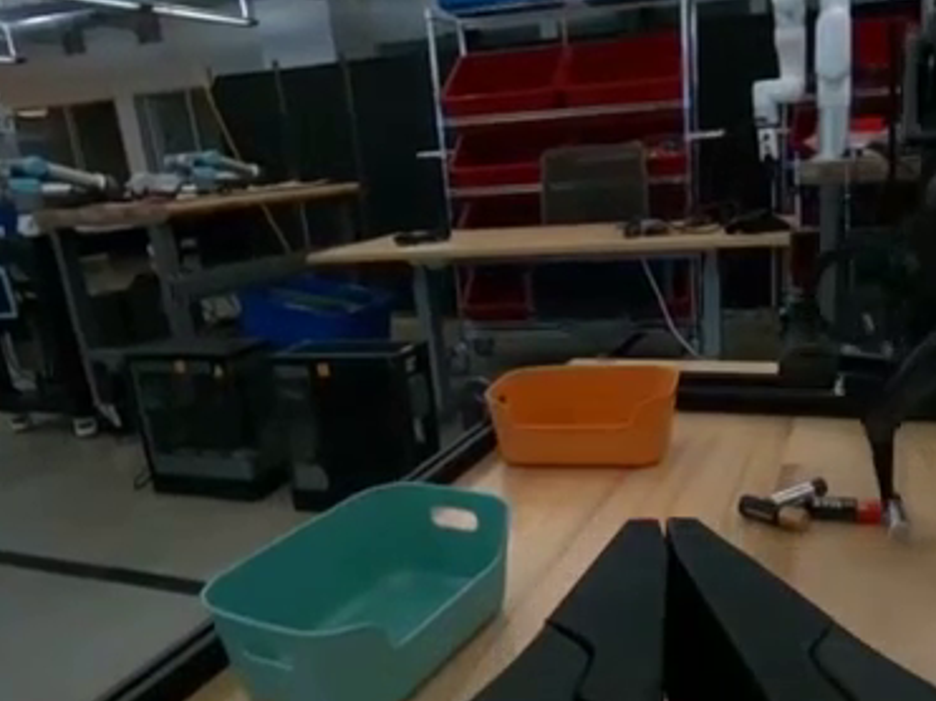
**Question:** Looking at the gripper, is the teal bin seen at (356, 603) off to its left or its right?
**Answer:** Left

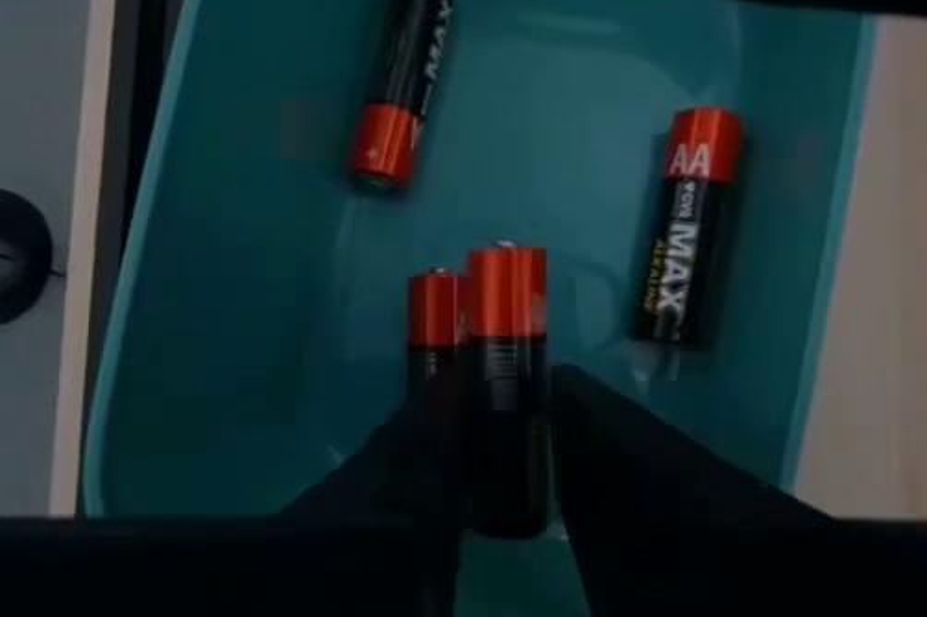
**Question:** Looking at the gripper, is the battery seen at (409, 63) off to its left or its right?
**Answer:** Left

